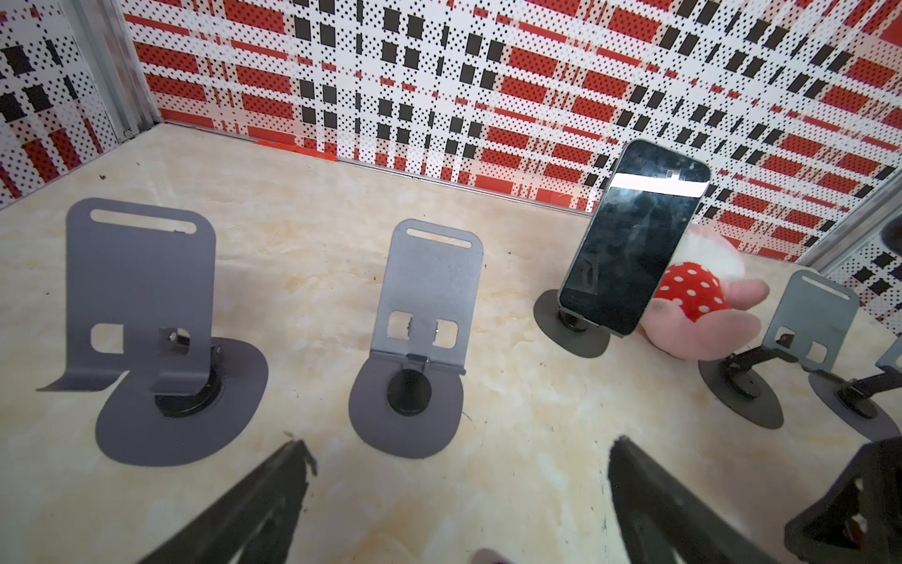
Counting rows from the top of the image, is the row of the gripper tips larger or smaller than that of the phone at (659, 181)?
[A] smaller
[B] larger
[B] larger
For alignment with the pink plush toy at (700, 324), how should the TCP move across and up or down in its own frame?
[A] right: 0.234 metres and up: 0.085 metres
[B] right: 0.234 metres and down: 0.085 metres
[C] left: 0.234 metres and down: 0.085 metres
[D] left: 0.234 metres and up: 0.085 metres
[B] right: 0.234 metres and down: 0.085 metres
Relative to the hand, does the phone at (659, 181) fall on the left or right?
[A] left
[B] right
[B] right
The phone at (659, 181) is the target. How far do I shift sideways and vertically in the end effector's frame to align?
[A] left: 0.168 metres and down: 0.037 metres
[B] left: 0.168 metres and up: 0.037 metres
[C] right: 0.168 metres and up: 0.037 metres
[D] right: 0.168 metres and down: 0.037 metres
[C] right: 0.168 metres and up: 0.037 metres
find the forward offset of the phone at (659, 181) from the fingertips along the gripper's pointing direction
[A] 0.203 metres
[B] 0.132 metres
[A] 0.203 metres
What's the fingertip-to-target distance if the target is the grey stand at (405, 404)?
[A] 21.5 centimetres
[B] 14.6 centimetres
[B] 14.6 centimetres
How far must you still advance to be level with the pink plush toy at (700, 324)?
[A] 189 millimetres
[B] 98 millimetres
[A] 189 millimetres
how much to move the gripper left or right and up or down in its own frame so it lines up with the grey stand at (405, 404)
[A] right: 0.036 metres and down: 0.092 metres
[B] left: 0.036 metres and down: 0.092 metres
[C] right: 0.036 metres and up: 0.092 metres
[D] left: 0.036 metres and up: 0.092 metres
[B] left: 0.036 metres and down: 0.092 metres
